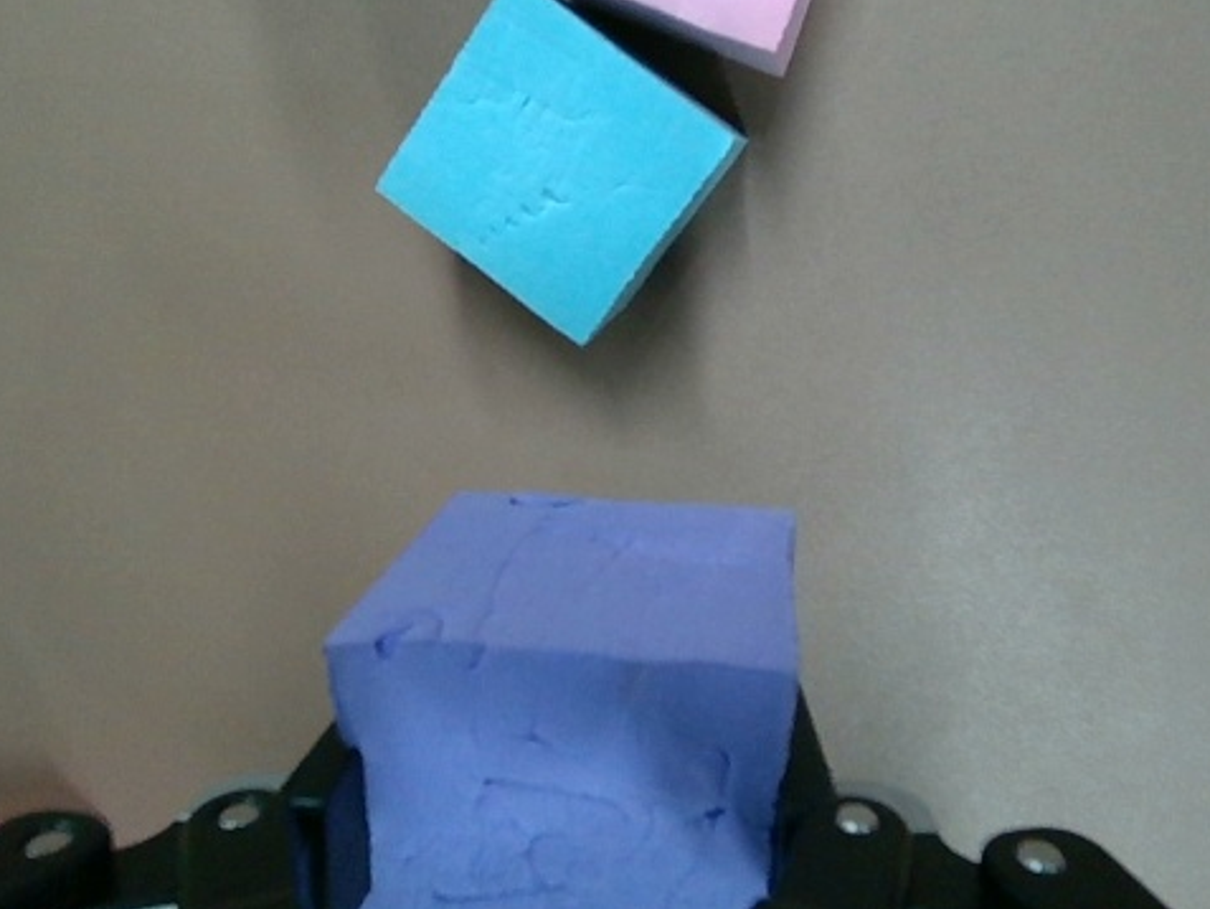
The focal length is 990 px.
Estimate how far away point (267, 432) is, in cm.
31.1
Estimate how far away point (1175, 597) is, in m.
0.280
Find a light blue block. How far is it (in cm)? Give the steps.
Pixel: (559, 161)
Opposite edges: (443, 81), (666, 244)
Apparent span = sqrt((666 - 443)**2 + (244 - 81)**2) = 276 px
True span ~ 6.2 cm
Depth = focal length * true span / apparent span = 990 * 6.2 / 276 = 22.2 cm
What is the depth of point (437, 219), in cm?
22.6
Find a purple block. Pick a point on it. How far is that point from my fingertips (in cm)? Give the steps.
Where the fingertips would meet: at (580, 758), depth ~ 16.4 cm
Purple block: at (564, 681), depth ~ 12.1 cm
Forward = object depth - fingertip depth = 12.1 - 16.4 = -4.3 cm
Right of the fingertips ~ 0.1 cm
Down from the fingertips ~ -2.6 cm
Distance = sqrt(forward**2 + right**2 + down**2) = sqrt((-4.3)**2 + 0.1**2 + (-2.6)**2) = 5.0 cm
